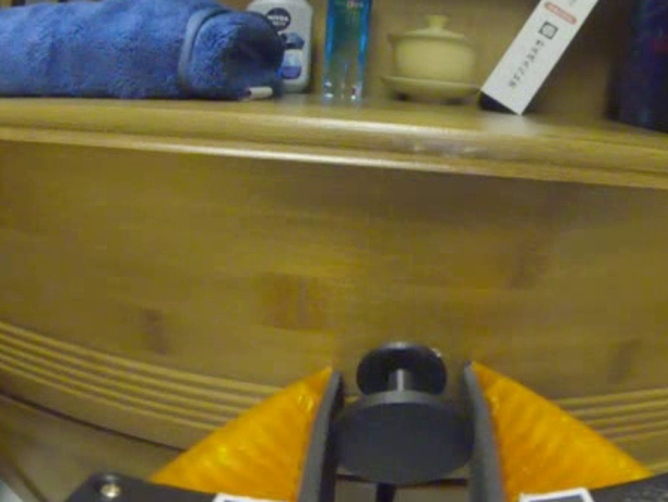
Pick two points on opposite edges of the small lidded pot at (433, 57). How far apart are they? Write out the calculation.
Real span ≈ 7.1 cm
Edges: (392, 59), (476, 59)
Span in the image = 476 - 392 = 84 px
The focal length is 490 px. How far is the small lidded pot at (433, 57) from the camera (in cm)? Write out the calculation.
Depth = focal length × real span / span in the image = 490 × 7.1 / 84 = 41.4 cm
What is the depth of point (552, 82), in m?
0.477
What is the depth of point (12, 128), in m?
0.137
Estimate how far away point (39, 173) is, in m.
0.136
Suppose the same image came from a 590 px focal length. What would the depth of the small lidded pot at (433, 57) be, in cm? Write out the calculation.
Depth = focal length × real span / span in the image = 590 × 7.1 / 84 = 49.9 cm
